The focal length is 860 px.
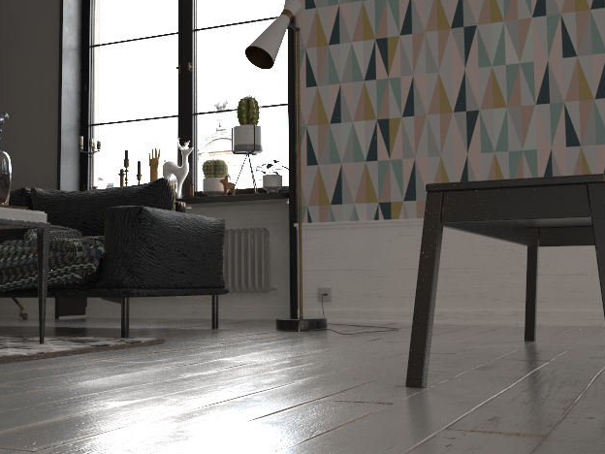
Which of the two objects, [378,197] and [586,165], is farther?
[378,197]

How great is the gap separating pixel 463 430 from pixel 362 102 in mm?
3901

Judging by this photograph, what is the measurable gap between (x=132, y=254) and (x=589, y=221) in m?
1.90

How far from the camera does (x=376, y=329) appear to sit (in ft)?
14.3

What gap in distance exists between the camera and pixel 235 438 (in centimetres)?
129

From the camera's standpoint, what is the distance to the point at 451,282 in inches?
191

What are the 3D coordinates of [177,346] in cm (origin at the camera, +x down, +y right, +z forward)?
(45, -46, 319)

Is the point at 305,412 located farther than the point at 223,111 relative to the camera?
No

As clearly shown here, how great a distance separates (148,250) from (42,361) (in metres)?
1.26

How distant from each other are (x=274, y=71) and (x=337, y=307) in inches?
1405

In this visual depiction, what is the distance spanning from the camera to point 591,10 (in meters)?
4.64

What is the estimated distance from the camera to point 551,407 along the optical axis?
161cm

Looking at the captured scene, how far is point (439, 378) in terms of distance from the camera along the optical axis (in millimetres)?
2095

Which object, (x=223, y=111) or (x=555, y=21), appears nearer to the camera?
(x=555, y=21)

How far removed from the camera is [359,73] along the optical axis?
5.14 metres

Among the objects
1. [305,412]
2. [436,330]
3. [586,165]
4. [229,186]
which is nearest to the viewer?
[305,412]

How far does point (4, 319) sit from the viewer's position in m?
5.82

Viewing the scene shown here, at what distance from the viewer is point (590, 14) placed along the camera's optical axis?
15.2ft

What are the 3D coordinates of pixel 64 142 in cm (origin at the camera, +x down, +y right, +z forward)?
(-60, -169, 599)

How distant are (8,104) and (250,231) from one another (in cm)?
215

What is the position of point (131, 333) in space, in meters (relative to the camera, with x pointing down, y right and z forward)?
(0.51, -0.83, 4.12)

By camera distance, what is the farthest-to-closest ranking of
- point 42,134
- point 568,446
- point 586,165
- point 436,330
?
1. point 42,134
2. point 586,165
3. point 436,330
4. point 568,446

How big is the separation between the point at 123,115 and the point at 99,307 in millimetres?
38334
